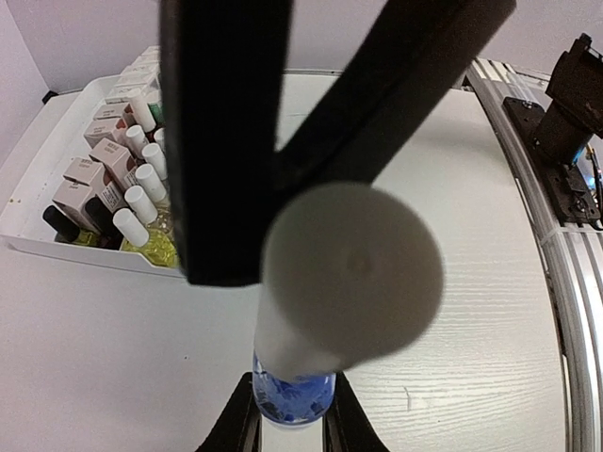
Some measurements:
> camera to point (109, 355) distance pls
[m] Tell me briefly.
The depth of point (109, 355) is 0.215 metres.
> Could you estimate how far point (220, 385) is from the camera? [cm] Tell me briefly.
In this image, the depth of point (220, 385) is roughly 20.5 centimetres.
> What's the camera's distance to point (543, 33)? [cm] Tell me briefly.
In this image, the depth of point (543, 33) is roughly 32.6 centimetres.
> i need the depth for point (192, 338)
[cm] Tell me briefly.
Along the camera's viewing axis, point (192, 338) is 22.5 centimetres out.
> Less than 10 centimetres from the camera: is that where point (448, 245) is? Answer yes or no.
No
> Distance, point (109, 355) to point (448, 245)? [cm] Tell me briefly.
The actual distance between point (109, 355) and point (448, 245) is close to 30.1 centimetres.
